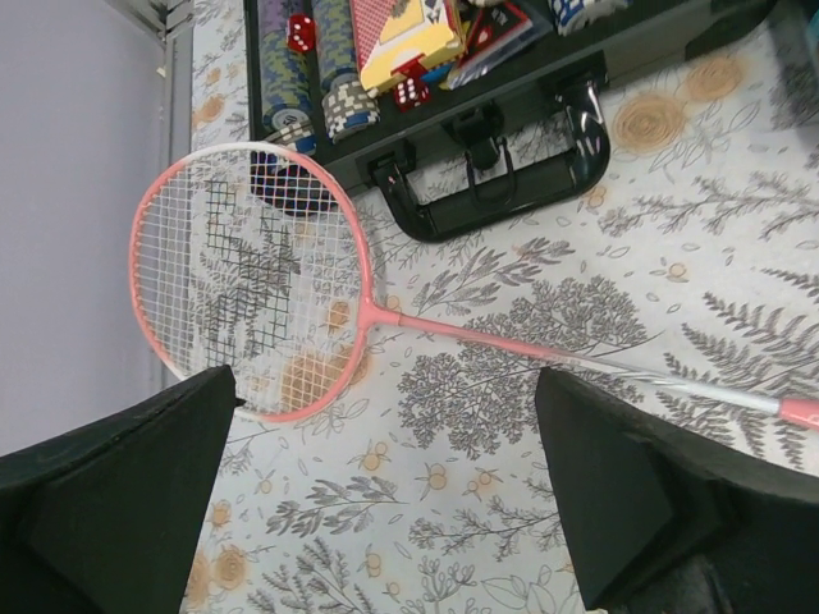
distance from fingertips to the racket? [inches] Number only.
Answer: 13.0
